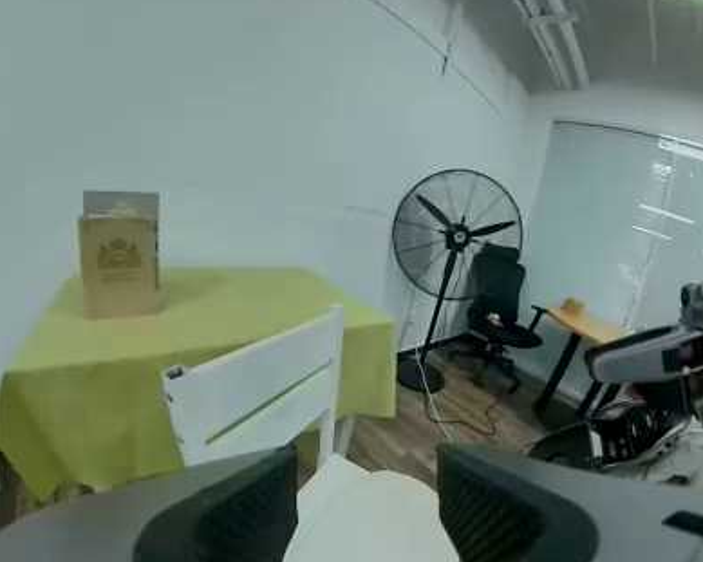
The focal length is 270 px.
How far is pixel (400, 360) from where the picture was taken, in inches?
80.8 inches
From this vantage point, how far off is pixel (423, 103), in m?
1.483 meters
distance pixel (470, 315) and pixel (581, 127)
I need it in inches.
81.3 inches
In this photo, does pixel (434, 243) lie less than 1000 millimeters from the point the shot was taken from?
no
